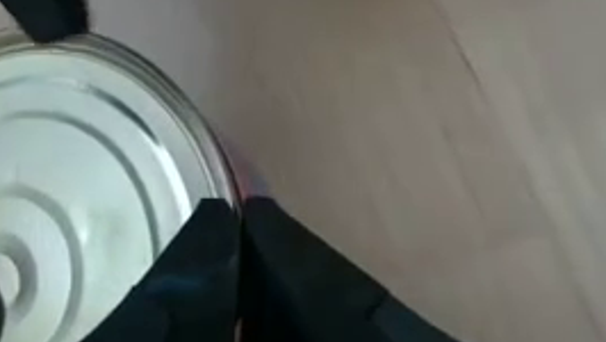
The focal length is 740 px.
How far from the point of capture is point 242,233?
9.3cm

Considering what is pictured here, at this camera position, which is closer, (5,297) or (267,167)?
(5,297)

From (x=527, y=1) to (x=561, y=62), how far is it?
1.3 cm

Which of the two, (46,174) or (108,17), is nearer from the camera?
(46,174)

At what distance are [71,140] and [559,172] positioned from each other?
8.4 cm

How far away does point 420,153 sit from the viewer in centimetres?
14.3

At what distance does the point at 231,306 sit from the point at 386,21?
90 mm

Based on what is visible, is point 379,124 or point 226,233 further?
point 379,124

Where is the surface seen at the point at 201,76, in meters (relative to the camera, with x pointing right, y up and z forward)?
(-0.022, 0.020, 0.157)

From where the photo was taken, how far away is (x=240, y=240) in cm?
9.2

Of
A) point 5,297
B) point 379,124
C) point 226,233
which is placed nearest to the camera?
point 226,233

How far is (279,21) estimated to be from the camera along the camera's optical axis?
15.5 cm

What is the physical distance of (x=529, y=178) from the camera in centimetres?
13.7

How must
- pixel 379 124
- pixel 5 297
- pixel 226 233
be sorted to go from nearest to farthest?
pixel 226 233 < pixel 5 297 < pixel 379 124

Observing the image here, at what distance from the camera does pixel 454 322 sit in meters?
0.136

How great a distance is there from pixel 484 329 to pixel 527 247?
0.016 metres

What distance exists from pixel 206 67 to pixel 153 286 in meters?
0.089

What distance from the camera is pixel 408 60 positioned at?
14.7 cm

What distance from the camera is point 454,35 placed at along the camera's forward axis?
146 mm

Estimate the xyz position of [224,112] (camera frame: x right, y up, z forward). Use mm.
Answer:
(-17, 12, 154)

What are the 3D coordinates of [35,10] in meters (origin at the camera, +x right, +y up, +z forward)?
(-0.034, 0.020, 0.088)

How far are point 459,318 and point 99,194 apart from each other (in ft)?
0.214

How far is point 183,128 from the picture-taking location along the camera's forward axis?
4.67 inches
